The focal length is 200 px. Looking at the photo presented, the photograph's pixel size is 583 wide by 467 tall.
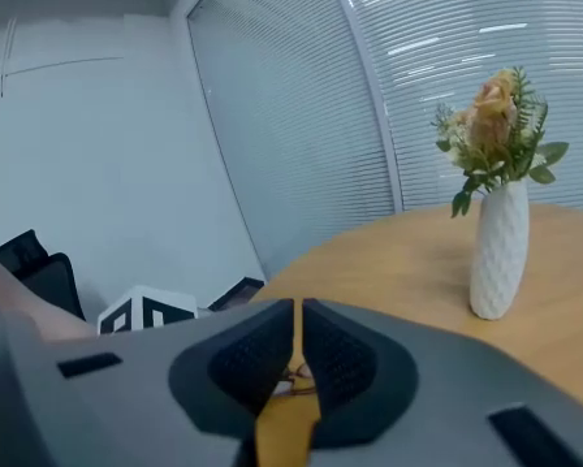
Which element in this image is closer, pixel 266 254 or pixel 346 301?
pixel 346 301

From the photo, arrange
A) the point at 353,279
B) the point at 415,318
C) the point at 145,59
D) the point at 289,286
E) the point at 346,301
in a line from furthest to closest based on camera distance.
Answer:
the point at 145,59, the point at 289,286, the point at 353,279, the point at 346,301, the point at 415,318

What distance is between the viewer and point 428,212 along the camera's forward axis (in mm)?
632

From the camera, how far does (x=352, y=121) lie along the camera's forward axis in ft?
2.430

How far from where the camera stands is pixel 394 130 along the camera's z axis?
2.168ft

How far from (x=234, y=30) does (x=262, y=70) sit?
1.210 ft

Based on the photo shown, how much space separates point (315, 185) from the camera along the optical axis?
1000mm

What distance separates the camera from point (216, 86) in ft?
3.403

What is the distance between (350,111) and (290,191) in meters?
0.547

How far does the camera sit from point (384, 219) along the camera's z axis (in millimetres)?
691

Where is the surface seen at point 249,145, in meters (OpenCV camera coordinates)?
(-0.266, -0.543, 1.121)

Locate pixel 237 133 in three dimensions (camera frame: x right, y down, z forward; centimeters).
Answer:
(-35.0, -63.3, 112.7)

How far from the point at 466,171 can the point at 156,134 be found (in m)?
1.642

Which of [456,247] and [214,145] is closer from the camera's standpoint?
[456,247]

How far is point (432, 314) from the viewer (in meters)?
0.295

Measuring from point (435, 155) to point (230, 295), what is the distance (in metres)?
1.843

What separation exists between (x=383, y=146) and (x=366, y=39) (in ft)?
1.484

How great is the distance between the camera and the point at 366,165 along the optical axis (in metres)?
0.806

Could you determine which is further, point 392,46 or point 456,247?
point 392,46

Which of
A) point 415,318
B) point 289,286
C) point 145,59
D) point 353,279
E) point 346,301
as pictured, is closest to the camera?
point 415,318

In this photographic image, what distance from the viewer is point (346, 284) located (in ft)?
1.483

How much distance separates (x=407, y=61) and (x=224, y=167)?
127.6 centimetres

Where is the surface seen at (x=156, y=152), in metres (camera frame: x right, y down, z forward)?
(-0.960, -0.542, 1.154)
